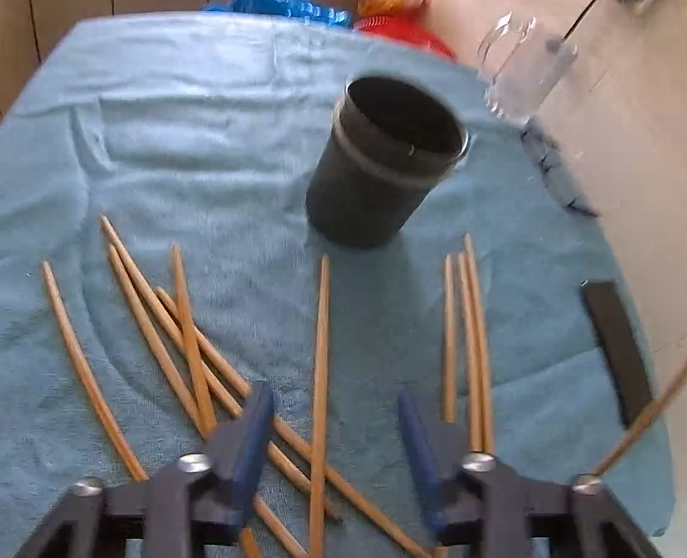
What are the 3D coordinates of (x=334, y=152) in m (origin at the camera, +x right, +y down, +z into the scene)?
(-0.005, -0.073, 0.206)

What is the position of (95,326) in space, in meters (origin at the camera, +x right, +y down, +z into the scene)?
(-0.144, 0.026, 0.181)

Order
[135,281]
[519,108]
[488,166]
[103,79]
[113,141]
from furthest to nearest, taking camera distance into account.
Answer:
[519,108]
[488,166]
[103,79]
[113,141]
[135,281]

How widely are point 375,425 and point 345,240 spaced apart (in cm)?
12.3

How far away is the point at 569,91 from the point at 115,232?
754 mm

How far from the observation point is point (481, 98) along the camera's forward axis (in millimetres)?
466

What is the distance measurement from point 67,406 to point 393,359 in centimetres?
19.8

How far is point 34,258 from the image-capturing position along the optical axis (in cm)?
18.3

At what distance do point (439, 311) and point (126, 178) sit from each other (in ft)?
0.81

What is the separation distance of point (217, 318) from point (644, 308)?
60.4 cm

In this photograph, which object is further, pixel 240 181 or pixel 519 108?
pixel 519 108

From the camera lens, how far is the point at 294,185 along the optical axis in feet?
0.90

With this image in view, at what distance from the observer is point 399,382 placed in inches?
8.80

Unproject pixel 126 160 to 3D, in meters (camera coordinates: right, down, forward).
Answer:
(-0.165, -0.092, 0.241)

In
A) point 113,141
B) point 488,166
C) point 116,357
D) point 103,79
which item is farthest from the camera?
point 488,166

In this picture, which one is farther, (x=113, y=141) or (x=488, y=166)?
(x=488, y=166)

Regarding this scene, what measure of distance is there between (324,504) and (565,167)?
20.32 inches

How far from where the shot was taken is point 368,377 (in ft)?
0.72

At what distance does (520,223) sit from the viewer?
1.129ft

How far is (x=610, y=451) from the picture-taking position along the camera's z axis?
24.5cm

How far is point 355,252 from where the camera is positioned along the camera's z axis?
26.2 centimetres

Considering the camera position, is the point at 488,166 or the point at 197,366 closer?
the point at 197,366

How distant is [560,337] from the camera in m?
0.29
